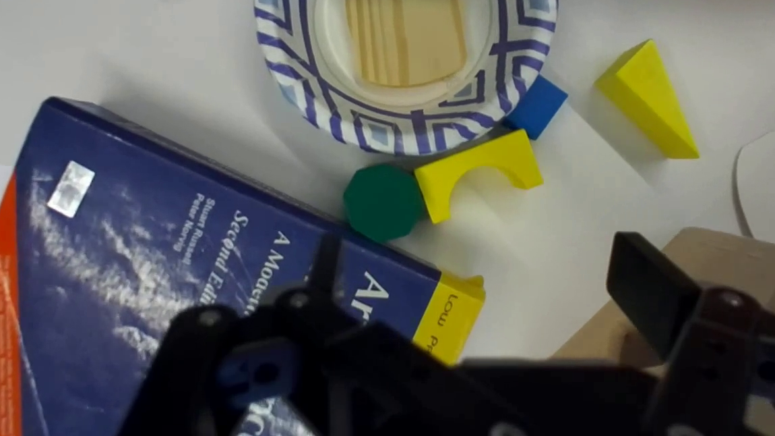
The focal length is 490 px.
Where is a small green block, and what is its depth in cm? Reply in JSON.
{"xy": [382, 198], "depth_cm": 25.3}
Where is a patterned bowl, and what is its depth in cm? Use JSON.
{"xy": [415, 121], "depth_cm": 26.2}
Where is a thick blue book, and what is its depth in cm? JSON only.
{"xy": [137, 234], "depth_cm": 24.3}
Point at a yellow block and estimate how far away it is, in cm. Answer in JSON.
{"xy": [634, 84], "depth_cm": 24.9}
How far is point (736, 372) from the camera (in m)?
0.085
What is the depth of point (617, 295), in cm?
15.4
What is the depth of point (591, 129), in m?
0.280
